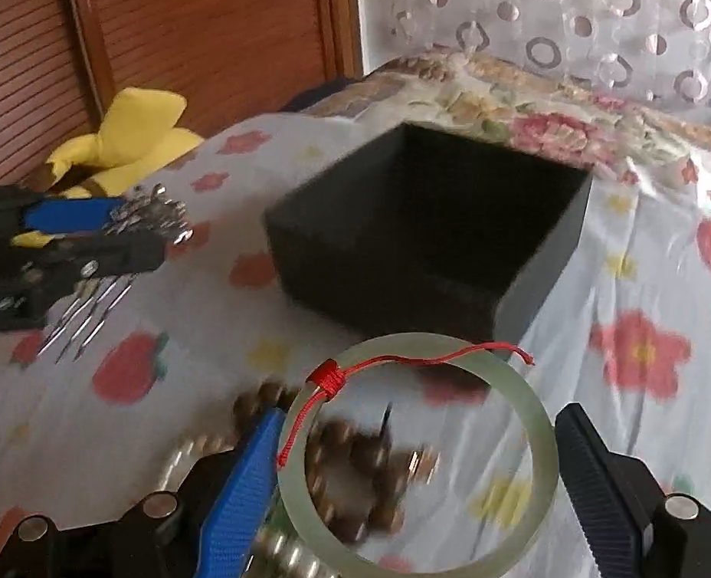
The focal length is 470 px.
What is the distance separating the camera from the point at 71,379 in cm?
24.1

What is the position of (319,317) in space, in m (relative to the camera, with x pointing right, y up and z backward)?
(-0.019, -0.015, -0.253)

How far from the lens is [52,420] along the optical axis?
0.722ft

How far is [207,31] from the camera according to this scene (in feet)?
2.90

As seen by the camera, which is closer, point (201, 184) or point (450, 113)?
point (201, 184)

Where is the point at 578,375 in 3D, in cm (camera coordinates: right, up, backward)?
(10.3, -4.1, -20.1)

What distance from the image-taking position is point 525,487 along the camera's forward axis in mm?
167

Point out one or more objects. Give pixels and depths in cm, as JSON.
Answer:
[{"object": "comb", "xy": [146, 217], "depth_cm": 21.9}]

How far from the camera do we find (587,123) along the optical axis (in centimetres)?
100.6

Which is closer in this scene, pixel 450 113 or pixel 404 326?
pixel 404 326

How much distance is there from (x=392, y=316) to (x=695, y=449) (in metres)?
0.15

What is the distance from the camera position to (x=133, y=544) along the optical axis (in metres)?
0.07

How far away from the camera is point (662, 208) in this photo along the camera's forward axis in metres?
0.29

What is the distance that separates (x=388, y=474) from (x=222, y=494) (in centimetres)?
10.0

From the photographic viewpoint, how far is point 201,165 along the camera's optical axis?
0.42 metres

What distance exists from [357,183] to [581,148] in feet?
2.74

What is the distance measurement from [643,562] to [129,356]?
26.2 cm

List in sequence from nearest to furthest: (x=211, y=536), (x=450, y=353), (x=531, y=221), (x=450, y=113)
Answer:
(x=211, y=536)
(x=450, y=353)
(x=531, y=221)
(x=450, y=113)
